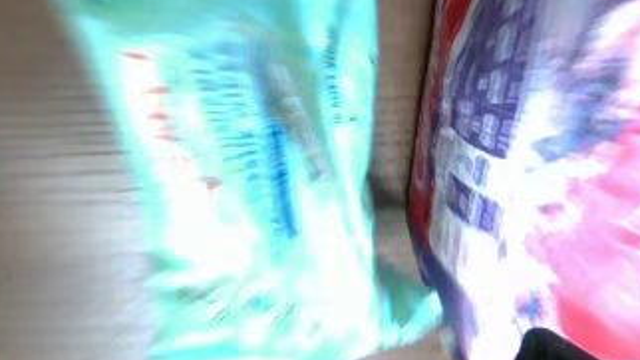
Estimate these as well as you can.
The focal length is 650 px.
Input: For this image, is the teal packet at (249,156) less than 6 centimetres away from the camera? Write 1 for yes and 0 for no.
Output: 0
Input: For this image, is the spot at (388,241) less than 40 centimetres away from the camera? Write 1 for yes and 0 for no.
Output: 1
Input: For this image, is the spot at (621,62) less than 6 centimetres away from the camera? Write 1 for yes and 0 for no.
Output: 0
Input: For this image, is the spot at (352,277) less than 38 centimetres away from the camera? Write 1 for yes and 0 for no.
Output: 1
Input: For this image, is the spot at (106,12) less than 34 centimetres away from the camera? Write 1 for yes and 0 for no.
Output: 1
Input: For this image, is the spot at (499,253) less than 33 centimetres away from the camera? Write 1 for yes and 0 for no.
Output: 1
